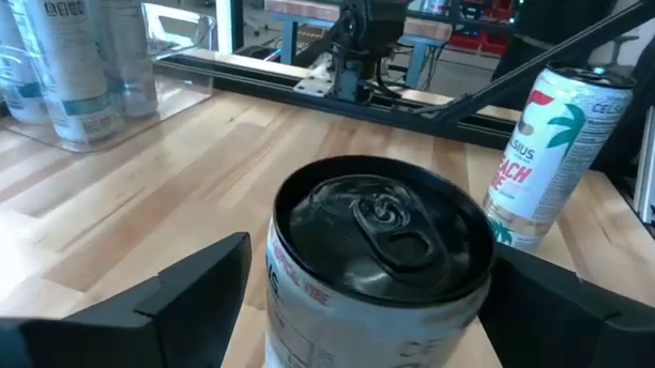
**Question:** Can you tell how far the spot at pixel x=226, y=101 is from the camera? Give it in centimetres. Leave out the unit.
**Answer:** 51.9

**Question:** Depth check: which is nearer the camera, the spot at pixel x=644, y=29 or the spot at pixel x=57, y=173?
**Answer:** spot at pixel x=57, y=173

**Question:** Distance from the spot at pixel x=57, y=173 to the spot at pixel x=226, y=101? Give it in centimetres. Leave out the unit.
**Answer:** 24.5

**Question:** Can you tell how far the spot at pixel x=563, y=111 is from the camera? Give it in centimetres. Leave out the unit.
**Answer:** 22.9

